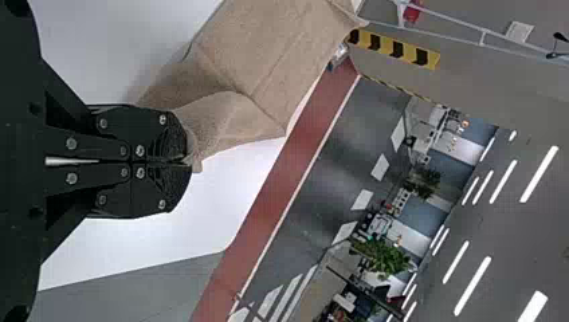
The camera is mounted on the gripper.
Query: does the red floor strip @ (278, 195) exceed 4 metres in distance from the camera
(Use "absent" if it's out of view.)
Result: No
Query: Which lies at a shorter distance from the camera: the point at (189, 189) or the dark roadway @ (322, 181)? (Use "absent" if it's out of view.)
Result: The point at (189, 189)
